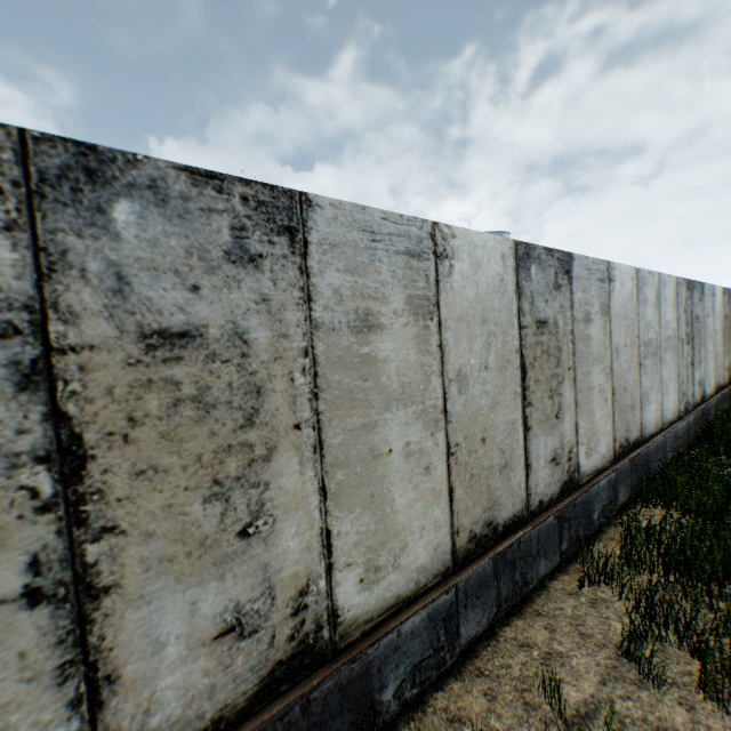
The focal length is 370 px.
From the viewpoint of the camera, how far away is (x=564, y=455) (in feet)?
14.4

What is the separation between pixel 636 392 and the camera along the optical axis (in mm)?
6000

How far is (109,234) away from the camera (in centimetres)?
163

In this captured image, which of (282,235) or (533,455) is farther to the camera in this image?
(533,455)

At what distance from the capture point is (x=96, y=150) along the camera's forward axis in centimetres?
160

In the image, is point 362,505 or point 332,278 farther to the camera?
point 362,505

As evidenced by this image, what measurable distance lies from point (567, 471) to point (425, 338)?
292 centimetres

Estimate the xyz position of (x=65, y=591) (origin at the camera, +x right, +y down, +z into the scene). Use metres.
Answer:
(-1.26, 0.95, 1.54)

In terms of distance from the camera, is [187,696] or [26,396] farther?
[187,696]

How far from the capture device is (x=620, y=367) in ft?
18.2

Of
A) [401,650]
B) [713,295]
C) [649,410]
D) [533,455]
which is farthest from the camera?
[713,295]

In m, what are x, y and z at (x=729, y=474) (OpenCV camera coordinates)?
(6.02, 1.81, 6.05)

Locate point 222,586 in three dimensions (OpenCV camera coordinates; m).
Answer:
(-0.76, 1.17, 1.94)

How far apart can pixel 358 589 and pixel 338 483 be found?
77 cm

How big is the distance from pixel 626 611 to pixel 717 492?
3.56 meters

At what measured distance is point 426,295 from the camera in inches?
114

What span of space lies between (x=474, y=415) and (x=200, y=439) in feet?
7.60

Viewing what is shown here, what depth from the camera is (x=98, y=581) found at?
1610 mm

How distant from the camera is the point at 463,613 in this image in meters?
3.14

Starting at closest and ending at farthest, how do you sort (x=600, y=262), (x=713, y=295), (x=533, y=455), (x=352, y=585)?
1. (x=352, y=585)
2. (x=533, y=455)
3. (x=600, y=262)
4. (x=713, y=295)

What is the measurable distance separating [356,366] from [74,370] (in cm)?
150

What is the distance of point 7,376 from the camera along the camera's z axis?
1431 millimetres

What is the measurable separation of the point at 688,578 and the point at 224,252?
5.64 m
